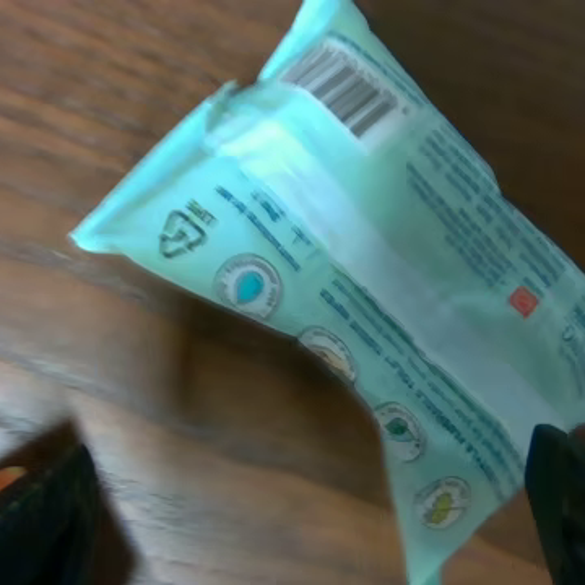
State the lateral offset of the green packet with respect to the gripper tips.
Answer: That's 0.3 centimetres to the right.
How much should the hand move up or down, in its own frame, to line up with the green packet?
Answer: 4.4 centimetres up in the wrist view.
